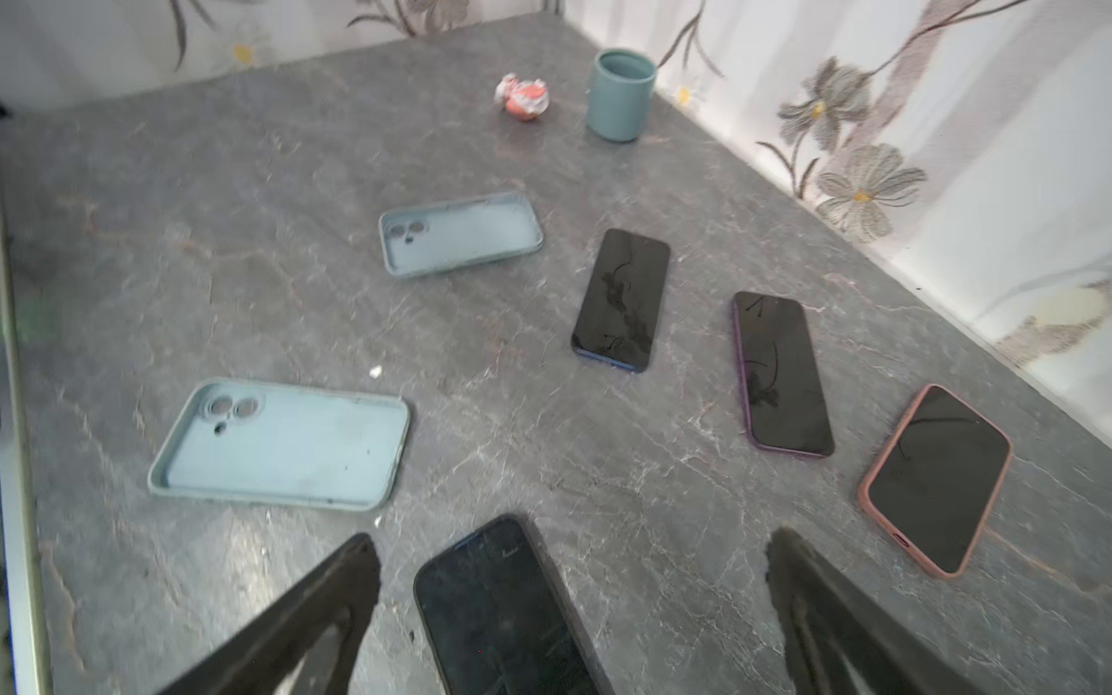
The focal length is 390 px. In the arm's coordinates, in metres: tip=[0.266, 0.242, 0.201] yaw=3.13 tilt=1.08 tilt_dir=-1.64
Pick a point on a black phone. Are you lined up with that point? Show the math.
Black phone: pixel (615, 326)
Spot straight below the gripper: (536, 598)
Offset right in the image ≈ 0.062 m
Offset up in the image ≈ 0.193 m
Image right, in the arm's axes = (cos(yaw), sin(yaw)) = (cos(3.13), sin(3.13)) = (-1.000, 0.012)
Image up, in the arm's axes = (-sin(yaw), cos(yaw)) = (-0.012, -1.000)
Move = offset right · image right + offset up · image up = 0.062 · (-1.000, 0.012) + 0.193 · (-0.012, -1.000) = (-0.064, -0.192) m
Goal = tip + move = (0.266, 0.242) + (-0.064, -0.192) = (0.202, 0.050) m
Length of the move = √((-0.064)² + (-0.192)²) = 0.202 m
Lined up (within 0.02 m)? 0.202 ≥ 0.02, so no
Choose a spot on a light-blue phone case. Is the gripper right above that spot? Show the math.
Light-blue phone case: pixel (438, 237)
Spot straight below the gripper: (536, 598)
Offset right in the image ≈ -0.110 m
Offset up in the image ≈ 0.284 m
Image right, in the arm's axes = (cos(yaw), sin(yaw)) = (cos(3.13), sin(3.13)) = (-1.000, 0.012)
Image up, in the arm's axes = (-sin(yaw), cos(yaw)) = (-0.012, -1.000)
Move = offset right · image right + offset up · image up = -0.110 · (-1.000, 0.012) + 0.284 · (-0.012, -1.000) = (0.107, -0.285) m
Goal = tip + move = (0.266, 0.242) + (0.107, -0.285) = (0.373, -0.043) m
Length of the move = √(0.107² + (-0.285)²) = 0.304 m
Lined up (within 0.02 m)? 0.304 ≥ 0.02, so no
